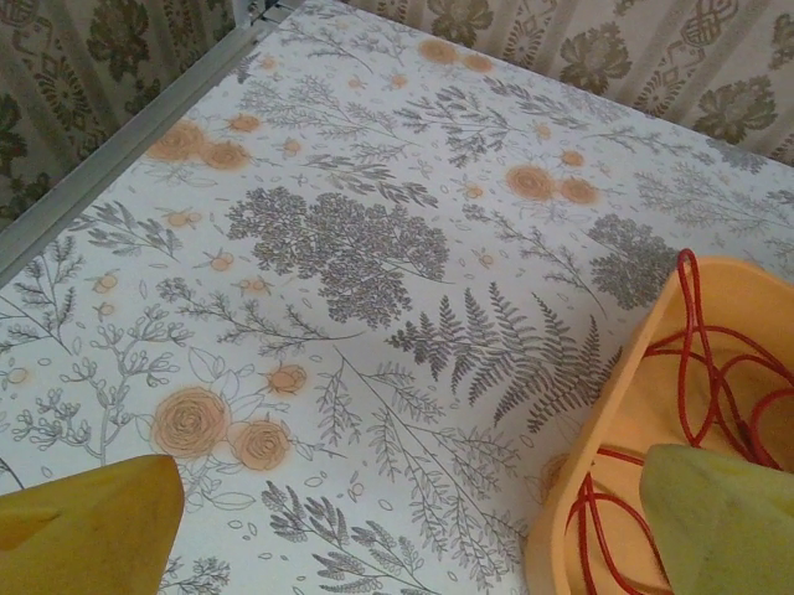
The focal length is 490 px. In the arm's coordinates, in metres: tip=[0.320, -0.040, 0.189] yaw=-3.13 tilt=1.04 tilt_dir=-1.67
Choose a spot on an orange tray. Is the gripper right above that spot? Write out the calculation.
Orange tray: at (746, 300)
Going straight down, the gripper lands at: (346, 558)
Error right in the picture ≈ 0.238 m
Error up in the picture ≈ 0.139 m
Picture right, in the arm's axes = (cos(yaw), sin(yaw)) = (cos(-3.13), sin(-3.13)) = (-1.000, -0.012)
Picture up, in the arm's axes = (-sin(yaw), cos(yaw)) = (0.012, -1.000)
Move = error right * picture right + error up * picture up = 0.238 * (-1.000, -0.012) + 0.139 * (0.012, -1.000) = (-0.236, -0.142) m
Target = tip + move = (0.320, -0.040) + (-0.236, -0.142) = (0.084, -0.182) m
Length of the move = sqrt((-0.236)^2 + (-0.142)^2) = 0.275 m
Lined up (within 0.02 m)? 0.275 >= 0.02, so no
